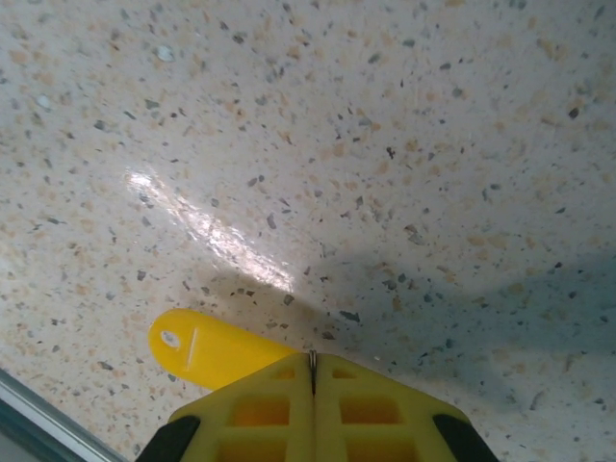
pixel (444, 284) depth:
9.7 cm
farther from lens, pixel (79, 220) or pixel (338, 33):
pixel (79, 220)
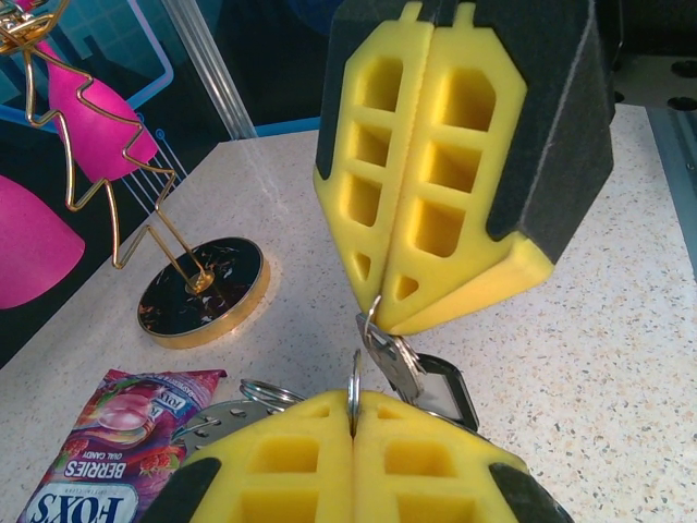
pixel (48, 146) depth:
55.5 cm
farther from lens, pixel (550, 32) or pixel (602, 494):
pixel (602, 494)
